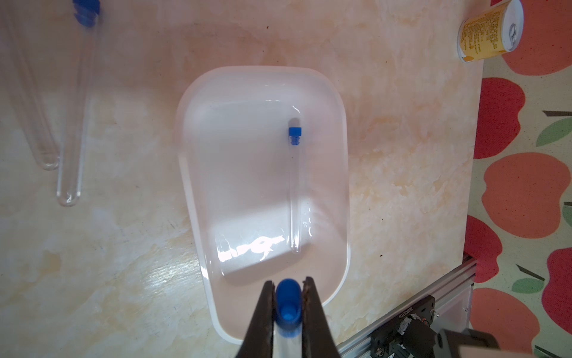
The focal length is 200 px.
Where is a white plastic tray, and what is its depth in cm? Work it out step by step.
Position in the image: (239, 105)
Endpoints: (188, 211), (348, 188)
Span in pixels = sqrt((348 - 188)**2 + (211 - 188)**2) = 162 px
Real span ~ 16.3 cm
Distance from the camera = focal length * real span / span in pixels = 200 * 16.3 / 162 = 20.1 cm
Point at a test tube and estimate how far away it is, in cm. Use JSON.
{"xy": [68, 191], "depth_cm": 17.4}
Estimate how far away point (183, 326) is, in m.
0.235
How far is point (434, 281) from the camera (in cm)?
47.7
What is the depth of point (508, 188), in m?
0.487
